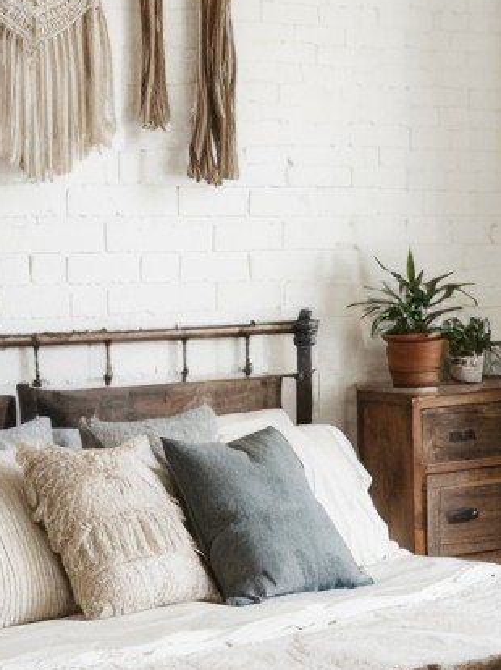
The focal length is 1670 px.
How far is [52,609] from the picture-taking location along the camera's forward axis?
3557 mm

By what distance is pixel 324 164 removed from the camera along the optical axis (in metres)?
4.95

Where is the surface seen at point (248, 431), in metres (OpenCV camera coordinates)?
(-0.01, 0.25, 4.41)

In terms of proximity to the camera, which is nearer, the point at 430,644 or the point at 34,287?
the point at 430,644

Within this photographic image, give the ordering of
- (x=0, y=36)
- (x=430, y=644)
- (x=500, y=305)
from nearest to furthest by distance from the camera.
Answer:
(x=430, y=644), (x=0, y=36), (x=500, y=305)

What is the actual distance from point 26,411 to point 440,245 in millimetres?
1557

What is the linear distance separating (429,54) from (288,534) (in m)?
1.96

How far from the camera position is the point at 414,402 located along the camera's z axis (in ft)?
15.3

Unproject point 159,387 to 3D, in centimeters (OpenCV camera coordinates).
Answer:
(-24, 14, 450)

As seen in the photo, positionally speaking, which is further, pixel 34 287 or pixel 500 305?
pixel 500 305

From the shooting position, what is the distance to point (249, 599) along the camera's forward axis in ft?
12.0

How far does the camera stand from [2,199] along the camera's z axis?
4.35m

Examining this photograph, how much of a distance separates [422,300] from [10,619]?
1854 mm

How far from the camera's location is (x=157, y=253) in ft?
15.2

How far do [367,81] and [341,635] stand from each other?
213 centimetres

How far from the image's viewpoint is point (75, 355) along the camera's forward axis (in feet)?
14.7

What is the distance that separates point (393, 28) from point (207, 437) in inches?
61.7

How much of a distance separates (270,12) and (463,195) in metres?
0.90

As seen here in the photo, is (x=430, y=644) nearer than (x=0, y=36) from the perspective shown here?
Yes

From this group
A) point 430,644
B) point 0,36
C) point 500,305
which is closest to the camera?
point 430,644

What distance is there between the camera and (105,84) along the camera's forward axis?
4.46m

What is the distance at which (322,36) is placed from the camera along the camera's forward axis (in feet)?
16.2

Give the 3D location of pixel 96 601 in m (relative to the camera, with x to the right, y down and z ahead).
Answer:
(-0.32, 0.55, 3.52)
